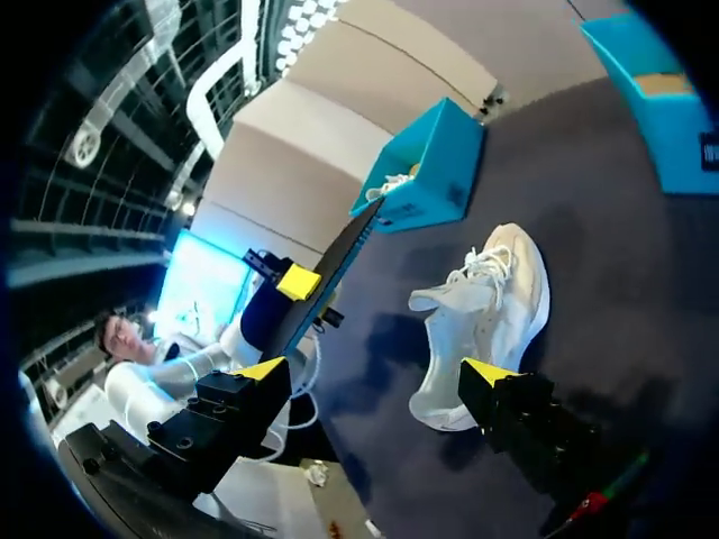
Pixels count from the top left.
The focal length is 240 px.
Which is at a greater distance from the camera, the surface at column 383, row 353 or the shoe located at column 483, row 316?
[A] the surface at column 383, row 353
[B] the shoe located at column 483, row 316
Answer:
A
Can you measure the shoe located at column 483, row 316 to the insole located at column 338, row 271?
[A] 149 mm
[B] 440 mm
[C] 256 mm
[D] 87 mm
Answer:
A
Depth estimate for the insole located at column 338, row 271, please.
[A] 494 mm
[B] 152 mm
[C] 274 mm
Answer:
B
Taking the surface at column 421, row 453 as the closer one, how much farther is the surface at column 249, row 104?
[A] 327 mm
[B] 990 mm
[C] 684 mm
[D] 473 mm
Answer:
B
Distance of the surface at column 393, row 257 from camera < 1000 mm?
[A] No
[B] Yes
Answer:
B
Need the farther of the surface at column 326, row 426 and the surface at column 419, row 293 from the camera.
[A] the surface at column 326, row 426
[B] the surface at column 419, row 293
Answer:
A
